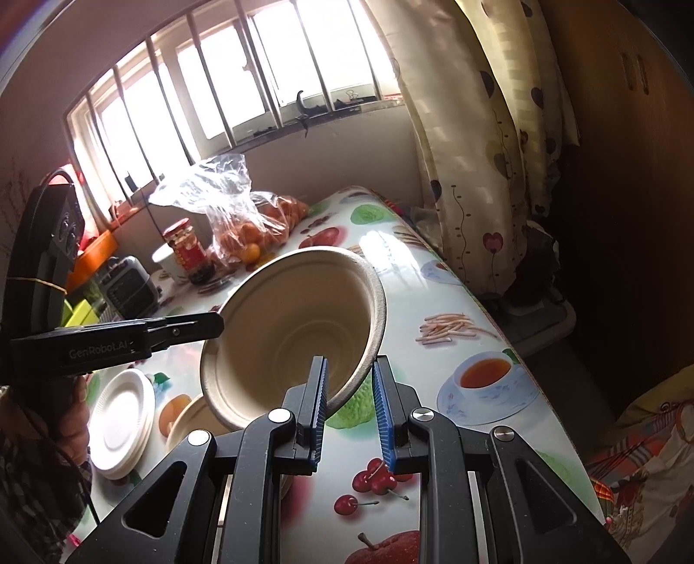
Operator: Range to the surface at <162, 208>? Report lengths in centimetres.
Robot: I'd say 66.0 cm.
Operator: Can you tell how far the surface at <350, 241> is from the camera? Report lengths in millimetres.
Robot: About 442 mm from the camera.
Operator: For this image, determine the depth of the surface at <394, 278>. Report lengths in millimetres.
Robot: It's 335 mm away.
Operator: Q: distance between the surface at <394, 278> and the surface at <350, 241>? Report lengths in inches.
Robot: Estimated: 5.4 in.
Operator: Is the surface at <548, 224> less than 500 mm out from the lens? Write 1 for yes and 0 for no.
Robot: 0
